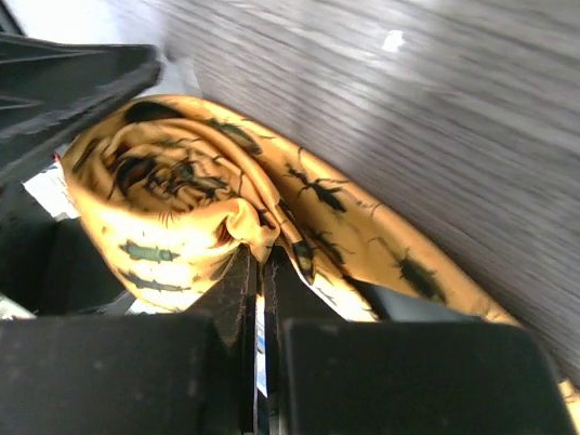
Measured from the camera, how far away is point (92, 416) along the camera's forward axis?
1.17 inches

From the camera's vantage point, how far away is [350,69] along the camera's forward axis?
3.22 inches

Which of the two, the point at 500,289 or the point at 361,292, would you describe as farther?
the point at 361,292

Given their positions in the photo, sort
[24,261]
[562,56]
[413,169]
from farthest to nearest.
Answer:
[24,261] → [413,169] → [562,56]

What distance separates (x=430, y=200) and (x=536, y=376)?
62 mm

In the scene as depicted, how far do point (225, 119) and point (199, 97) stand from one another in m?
0.013

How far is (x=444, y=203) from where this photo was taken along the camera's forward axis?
8.9 centimetres

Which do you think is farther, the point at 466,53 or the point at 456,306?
the point at 456,306

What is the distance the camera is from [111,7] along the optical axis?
140 millimetres

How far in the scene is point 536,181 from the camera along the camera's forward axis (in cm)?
7.0

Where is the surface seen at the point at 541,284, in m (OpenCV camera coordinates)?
(0.050, 0.013, 0.085)

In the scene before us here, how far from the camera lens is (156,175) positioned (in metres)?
0.132

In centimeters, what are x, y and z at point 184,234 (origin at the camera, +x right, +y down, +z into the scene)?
(-3.0, 0.5, 11.9)

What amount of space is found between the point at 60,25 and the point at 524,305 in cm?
22.3

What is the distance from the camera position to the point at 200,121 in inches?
5.18

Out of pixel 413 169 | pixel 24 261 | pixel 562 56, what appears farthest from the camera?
pixel 24 261

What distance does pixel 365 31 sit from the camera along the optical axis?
0.240 ft

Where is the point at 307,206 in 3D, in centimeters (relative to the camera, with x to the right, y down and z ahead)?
(0.5, -0.3, 11.9)

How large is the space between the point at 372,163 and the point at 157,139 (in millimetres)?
72

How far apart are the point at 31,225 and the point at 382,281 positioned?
0.516ft

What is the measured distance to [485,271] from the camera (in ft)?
0.311

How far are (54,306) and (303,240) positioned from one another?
0.411ft
